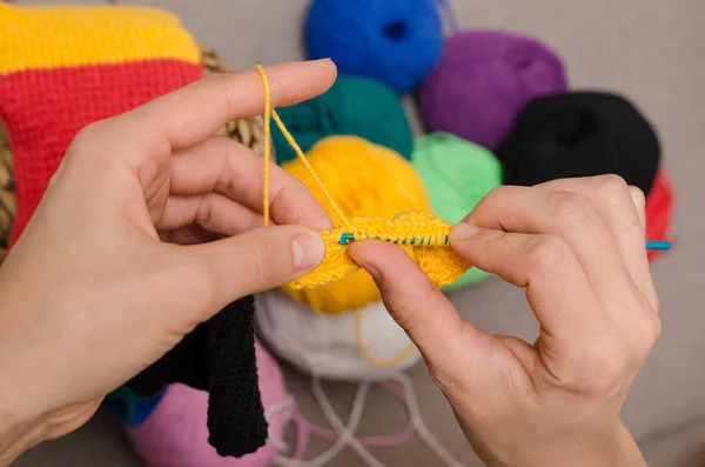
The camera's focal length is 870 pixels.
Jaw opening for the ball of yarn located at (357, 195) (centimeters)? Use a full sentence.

The width across the ball of yarn located at (357, 195) works out to 8.2 cm.

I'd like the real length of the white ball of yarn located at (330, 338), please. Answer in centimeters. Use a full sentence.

The estimate for the length of the white ball of yarn located at (330, 338) is 9.3 cm.

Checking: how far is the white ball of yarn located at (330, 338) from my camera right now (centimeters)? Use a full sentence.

The white ball of yarn located at (330, 338) has a depth from the camera of 47.6 cm.

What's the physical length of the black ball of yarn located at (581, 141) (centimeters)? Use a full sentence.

Tip to tip, the black ball of yarn located at (581, 141) measures about 8.9 cm.

